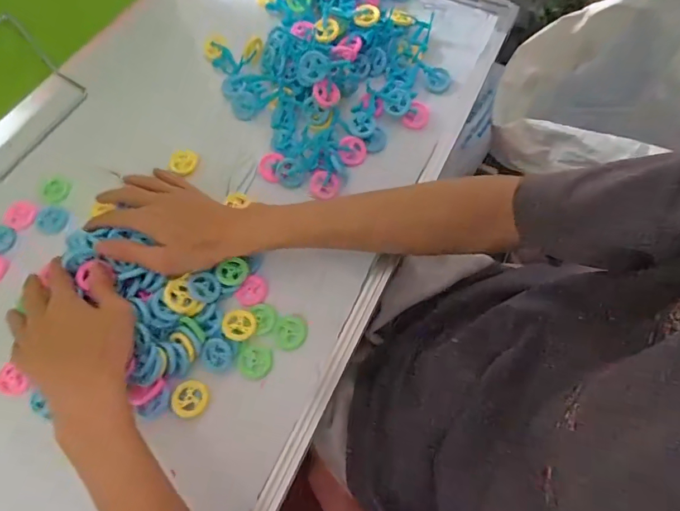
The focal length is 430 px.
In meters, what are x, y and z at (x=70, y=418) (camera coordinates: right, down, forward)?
(-0.178, 0.108, 0.282)

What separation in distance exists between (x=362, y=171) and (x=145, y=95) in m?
0.318

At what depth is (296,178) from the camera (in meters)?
0.441

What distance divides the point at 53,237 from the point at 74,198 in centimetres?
4.6

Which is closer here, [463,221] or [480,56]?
[463,221]

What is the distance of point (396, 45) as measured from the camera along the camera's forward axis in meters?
0.498

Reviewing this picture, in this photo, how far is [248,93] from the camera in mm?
476

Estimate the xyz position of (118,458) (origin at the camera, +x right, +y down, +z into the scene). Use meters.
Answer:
(-0.148, 0.136, 0.285)

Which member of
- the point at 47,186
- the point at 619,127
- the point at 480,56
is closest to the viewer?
the point at 47,186

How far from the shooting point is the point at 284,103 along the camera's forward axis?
465 millimetres

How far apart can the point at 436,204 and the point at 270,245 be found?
154 millimetres

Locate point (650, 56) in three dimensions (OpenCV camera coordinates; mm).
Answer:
(391, -251, 539)

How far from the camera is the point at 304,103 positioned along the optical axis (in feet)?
1.522

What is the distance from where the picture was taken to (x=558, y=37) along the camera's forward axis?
1.688 ft

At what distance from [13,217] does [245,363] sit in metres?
0.284

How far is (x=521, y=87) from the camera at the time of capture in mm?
527

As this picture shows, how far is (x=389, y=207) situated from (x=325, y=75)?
169 mm

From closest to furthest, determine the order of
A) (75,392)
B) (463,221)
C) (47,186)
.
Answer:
(75,392) → (463,221) → (47,186)

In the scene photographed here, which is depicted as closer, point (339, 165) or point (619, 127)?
point (339, 165)

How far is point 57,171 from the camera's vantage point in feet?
1.472

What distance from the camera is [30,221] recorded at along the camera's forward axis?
1.416 ft

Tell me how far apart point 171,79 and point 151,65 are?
2.7cm

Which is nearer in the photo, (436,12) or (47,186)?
(47,186)
